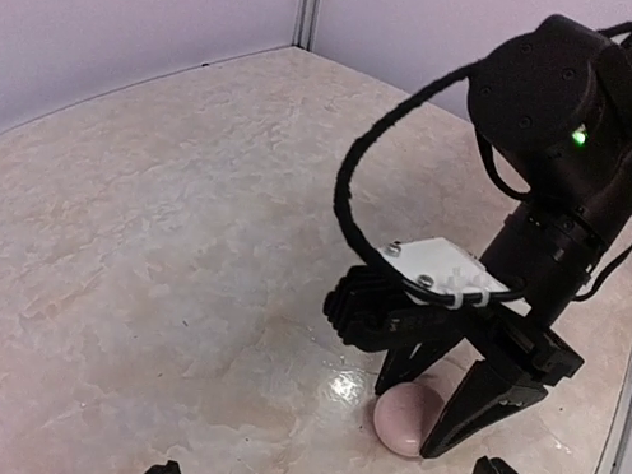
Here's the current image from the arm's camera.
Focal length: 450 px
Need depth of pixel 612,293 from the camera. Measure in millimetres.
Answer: Roughly 402 millimetres
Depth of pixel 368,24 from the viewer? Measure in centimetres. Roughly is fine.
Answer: Roughly 79 centimetres
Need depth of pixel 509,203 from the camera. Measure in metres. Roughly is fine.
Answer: Roughly 0.50 metres
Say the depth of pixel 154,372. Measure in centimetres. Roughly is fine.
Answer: Roughly 27 centimetres
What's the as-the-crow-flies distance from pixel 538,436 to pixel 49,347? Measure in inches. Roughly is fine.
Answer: Roughly 14 inches
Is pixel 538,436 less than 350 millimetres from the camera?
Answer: Yep
